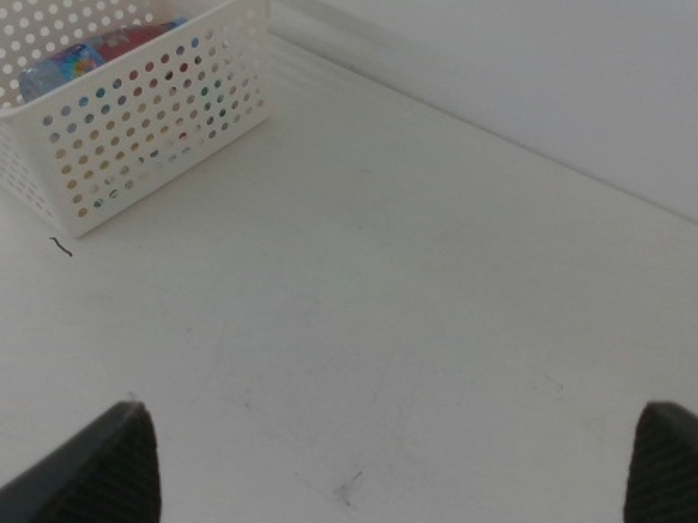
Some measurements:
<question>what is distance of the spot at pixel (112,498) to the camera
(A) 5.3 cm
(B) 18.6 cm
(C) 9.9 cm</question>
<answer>C</answer>
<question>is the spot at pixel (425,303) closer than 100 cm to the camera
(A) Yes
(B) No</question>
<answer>A</answer>
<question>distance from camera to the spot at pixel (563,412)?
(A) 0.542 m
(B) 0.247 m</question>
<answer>A</answer>
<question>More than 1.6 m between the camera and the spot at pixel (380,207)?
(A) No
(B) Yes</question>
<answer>A</answer>
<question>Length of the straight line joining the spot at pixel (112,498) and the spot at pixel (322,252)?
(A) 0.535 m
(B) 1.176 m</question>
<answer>A</answer>
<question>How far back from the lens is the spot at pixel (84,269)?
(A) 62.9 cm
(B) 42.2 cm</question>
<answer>A</answer>
